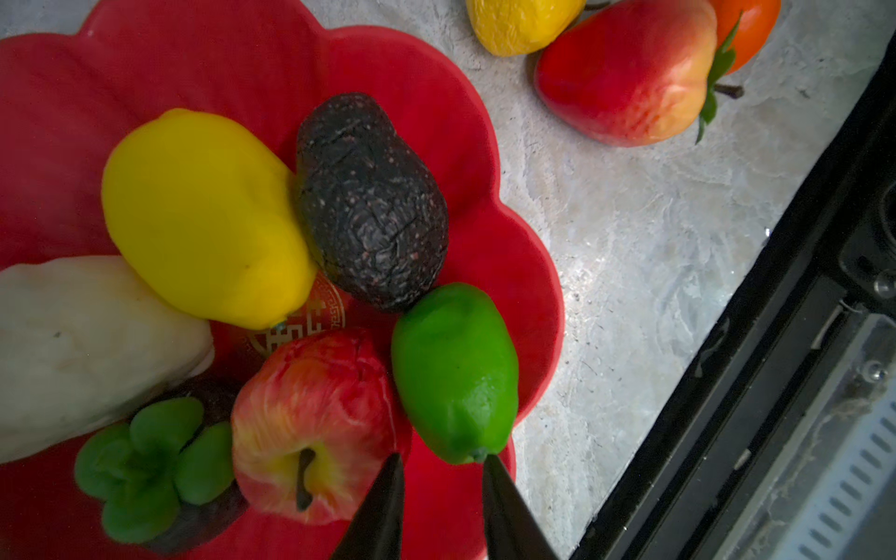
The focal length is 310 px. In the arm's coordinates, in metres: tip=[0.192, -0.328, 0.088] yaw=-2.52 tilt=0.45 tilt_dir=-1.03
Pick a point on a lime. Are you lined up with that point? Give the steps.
Lime: pixel (453, 374)
Going straight down, the gripper lands at: (437, 446)
Gap right in the picture: about 0.005 m
Gap up in the picture: about 0.023 m
Picture right, in the arm's axes = (cos(yaw), sin(yaw)) = (cos(-2.52), sin(-2.52)) = (-0.813, -0.582)
Picture up, in the arm's axes = (-sin(yaw), cos(yaw)) = (0.582, -0.813)
Move = gap right * picture right + gap up * picture up = 0.005 * (-0.813, -0.582) + 0.023 * (0.582, -0.813) = (0.009, -0.022) m
Goal = tip + move = (0.192, -0.328) + (0.009, -0.022) = (0.201, -0.350) m
Length of the move = sqrt(0.009^2 + (-0.022)^2) = 0.024 m
Lined up (within 0.02 m)? 0.024 >= 0.02, so no
